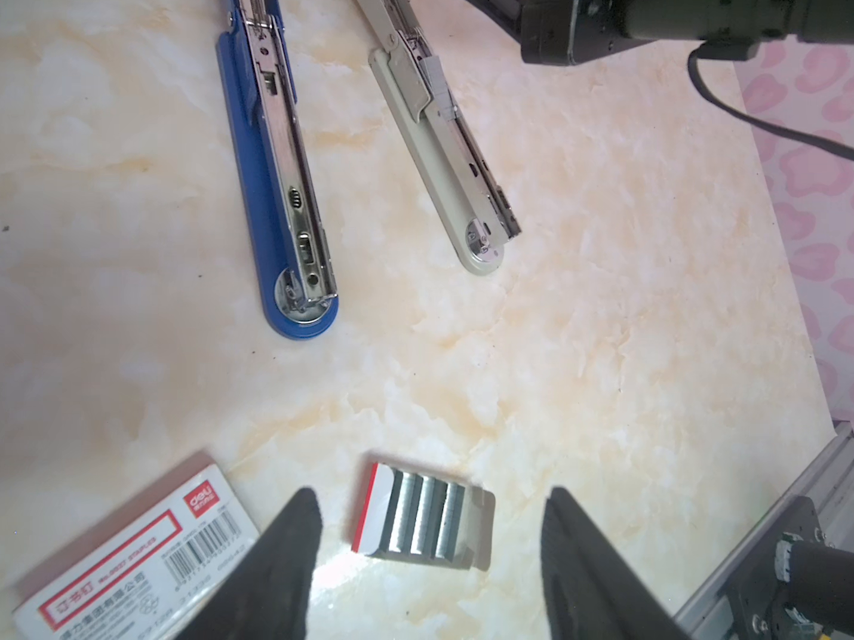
Operator: From the camera's view, which of the two is not the rightmost: the staples or the blue stapler at (275, 128)?
Robot: the blue stapler
Operator: Suppose the planner mirrors the frame horizontally. Which side, right or left, holds the blue stapler at (275, 128)?
Robot: right
